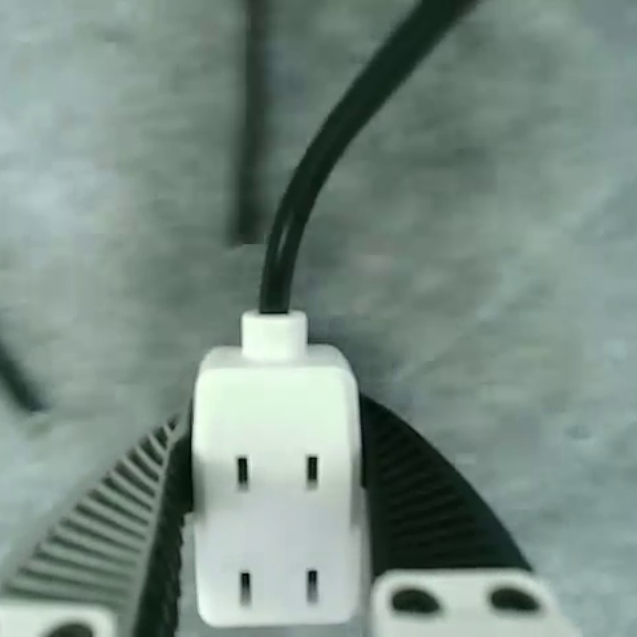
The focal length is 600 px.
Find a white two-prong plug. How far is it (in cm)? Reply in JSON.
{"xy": [275, 438], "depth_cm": 9.8}
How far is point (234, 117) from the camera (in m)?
0.100
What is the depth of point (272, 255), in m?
0.097
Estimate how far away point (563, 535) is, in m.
0.141
